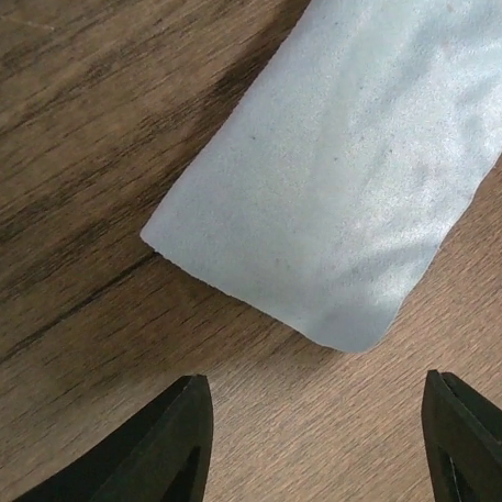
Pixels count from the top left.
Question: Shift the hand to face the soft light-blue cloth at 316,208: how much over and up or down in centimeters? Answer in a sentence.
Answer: To point right at the soft light-blue cloth at 316,208, I need to shift 0.0 centimeters to the left and 3.5 centimeters up.

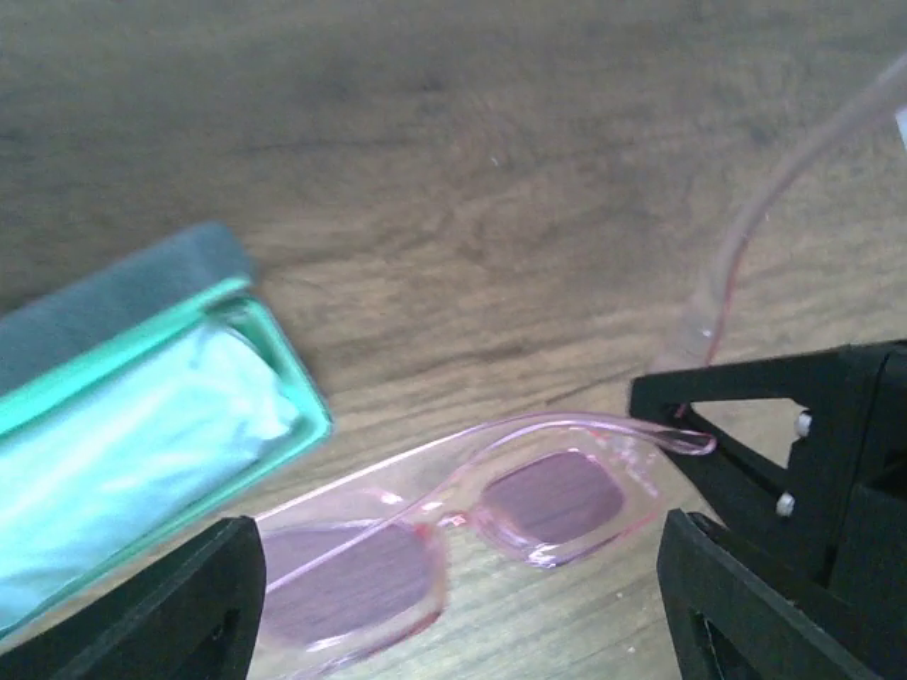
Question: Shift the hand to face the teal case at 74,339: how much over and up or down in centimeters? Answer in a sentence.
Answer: To point right at the teal case at 74,339, I need to shift 9.8 centimeters to the left and 1.4 centimeters up.

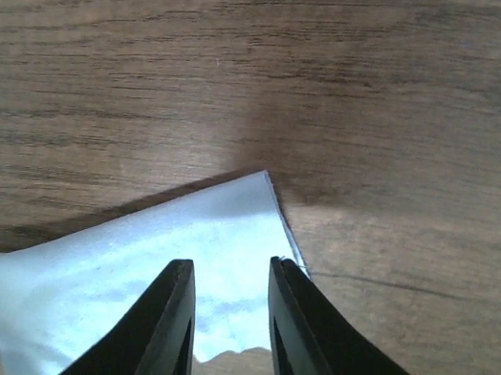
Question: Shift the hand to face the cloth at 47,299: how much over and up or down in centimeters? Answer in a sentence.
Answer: To point right at the cloth at 47,299, I need to shift 7.0 centimeters to the left and 4.2 centimeters down.

